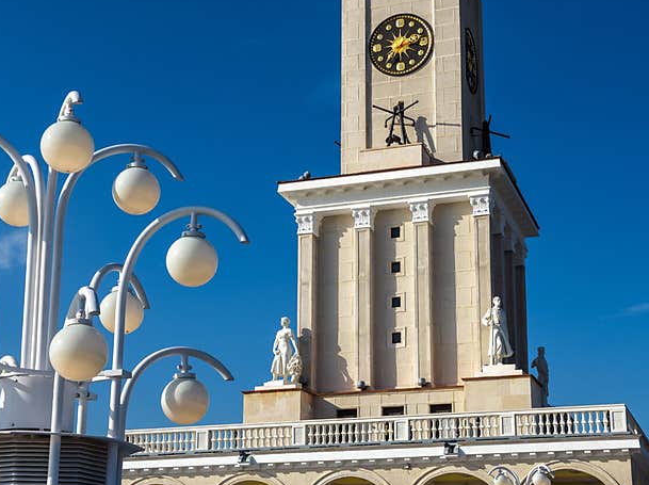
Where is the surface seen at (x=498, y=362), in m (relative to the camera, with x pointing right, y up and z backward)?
(6.18, -4.28, -42.95)

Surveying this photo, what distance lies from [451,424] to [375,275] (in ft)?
31.9

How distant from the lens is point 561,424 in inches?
1484

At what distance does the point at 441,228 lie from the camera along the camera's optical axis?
47369 millimetres

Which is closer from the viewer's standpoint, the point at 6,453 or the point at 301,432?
the point at 6,453

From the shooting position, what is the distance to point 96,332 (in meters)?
14.0

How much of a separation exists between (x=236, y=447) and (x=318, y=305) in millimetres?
8703

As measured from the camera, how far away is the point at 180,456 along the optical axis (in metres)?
40.8

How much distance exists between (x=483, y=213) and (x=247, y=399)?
11404 mm

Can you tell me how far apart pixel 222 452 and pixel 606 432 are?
41.5 feet

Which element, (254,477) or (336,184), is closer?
(254,477)

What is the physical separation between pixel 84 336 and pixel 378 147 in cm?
3642

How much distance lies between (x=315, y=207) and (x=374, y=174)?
285 cm

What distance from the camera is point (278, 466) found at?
40.0 meters

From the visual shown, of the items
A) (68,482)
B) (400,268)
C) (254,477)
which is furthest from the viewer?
(400,268)

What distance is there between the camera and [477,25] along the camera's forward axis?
54.3m

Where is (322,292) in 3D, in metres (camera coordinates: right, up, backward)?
(-0.08, -2.00, -48.10)

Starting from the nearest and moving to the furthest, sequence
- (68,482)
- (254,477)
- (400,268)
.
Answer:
(68,482) → (254,477) → (400,268)

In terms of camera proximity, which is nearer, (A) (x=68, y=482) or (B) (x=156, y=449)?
(A) (x=68, y=482)

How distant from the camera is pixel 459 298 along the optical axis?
151ft

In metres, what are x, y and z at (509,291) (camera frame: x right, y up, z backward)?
(7.71, -2.04, -50.33)

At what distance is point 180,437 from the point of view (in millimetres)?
41402

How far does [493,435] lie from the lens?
126 ft
